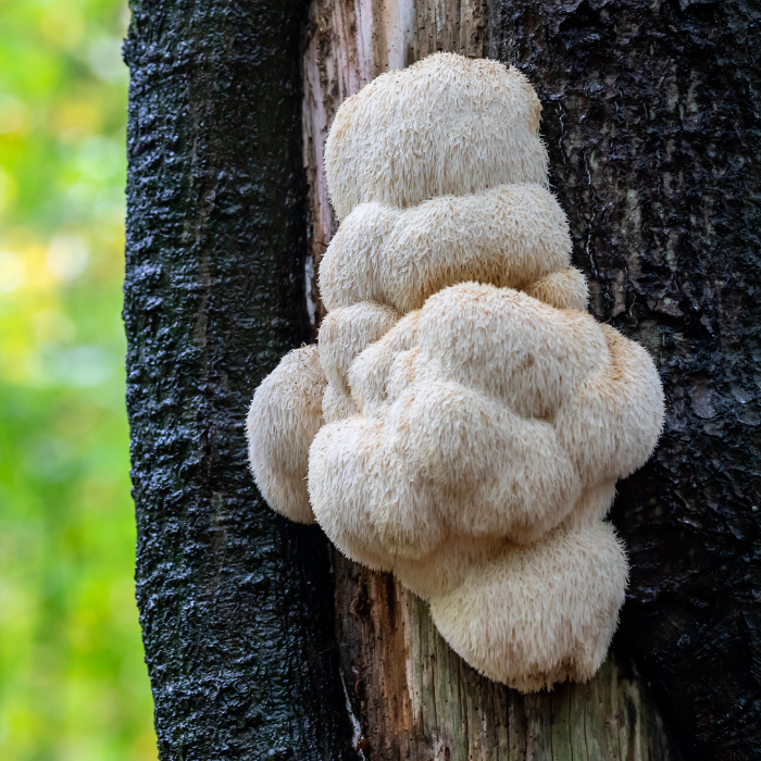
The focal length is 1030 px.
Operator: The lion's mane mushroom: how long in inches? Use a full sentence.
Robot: From one end to the other, the lion's mane mushroom is roughly 13.8 inches.
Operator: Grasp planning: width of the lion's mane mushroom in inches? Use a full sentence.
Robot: Measured across, the lion's mane mushroom comes to 8.7 inches.
